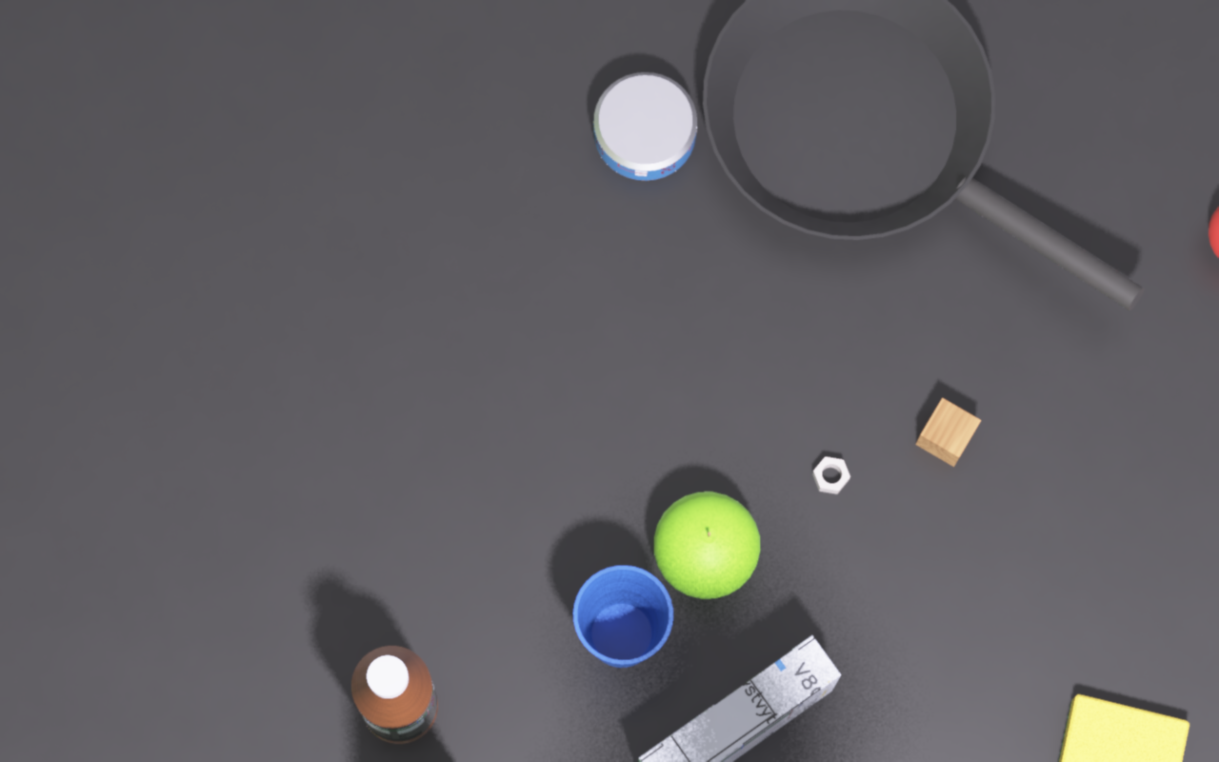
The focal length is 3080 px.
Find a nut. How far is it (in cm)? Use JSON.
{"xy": [838, 467], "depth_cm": 248.3}
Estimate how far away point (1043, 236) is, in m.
2.481
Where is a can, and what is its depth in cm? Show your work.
Position in the image: (645, 126)
Edges: (645, 72), (645, 180)
Size in pixels = 180 − 72 = 108 px
Actual size ≈ 9.0 cm
Depth = focal length × actual size / size in pixels = 3080 × 9.0 / 108 = 256.7 cm
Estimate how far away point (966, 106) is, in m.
2.552
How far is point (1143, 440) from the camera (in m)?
2.502
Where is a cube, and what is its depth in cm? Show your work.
Position in the image: (948, 431)
Edges: (935, 454), (961, 409)
Size in pixels = √((961 − 935)² + (454 − 409)²) = 52 px
Actual size ≈ 4.2 cm
Depth = focal length × actual size / size in pixels = 3080 × 4.2 / 52 = 248.8 cm
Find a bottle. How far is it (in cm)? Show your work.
Position in the image: (394, 694)
Edges: (360, 712), (430, 677)
Size in pixels = √((430 − 360)² + (712 − 677)²) = 78 px
Actual size ≈ 5.9 cm
Depth = focal length × actual size / size in pixels = 3080 × 5.9 / 78 = 233.0 cm
